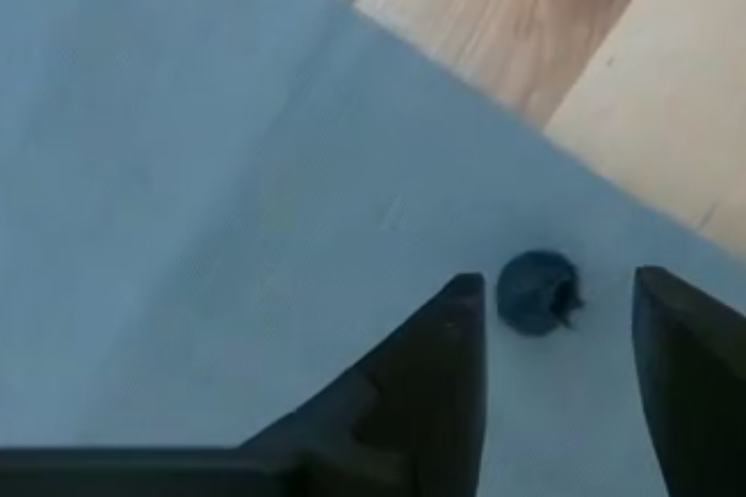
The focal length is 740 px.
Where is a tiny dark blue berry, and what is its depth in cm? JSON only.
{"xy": [541, 297], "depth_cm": 13.7}
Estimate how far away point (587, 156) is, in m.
0.14
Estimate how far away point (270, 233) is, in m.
0.14
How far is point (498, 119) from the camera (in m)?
0.14
